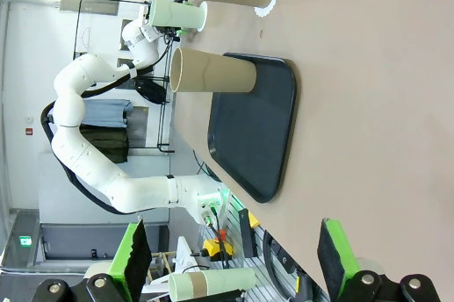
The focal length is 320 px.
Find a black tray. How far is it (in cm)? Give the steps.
Position in the image: (249, 126)
Edges: (241, 186), (260, 57)
Span in pixels = √((260 - 241)² + (186 - 57)²) = 130 px
Physical span ≈ 26.4 cm
Distance from the camera = focal length × physical span / span in pixels = 320 × 26.4 / 130 = 65.0 cm
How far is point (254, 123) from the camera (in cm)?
62.5
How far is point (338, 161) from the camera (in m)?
0.42
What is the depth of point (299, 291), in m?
0.63
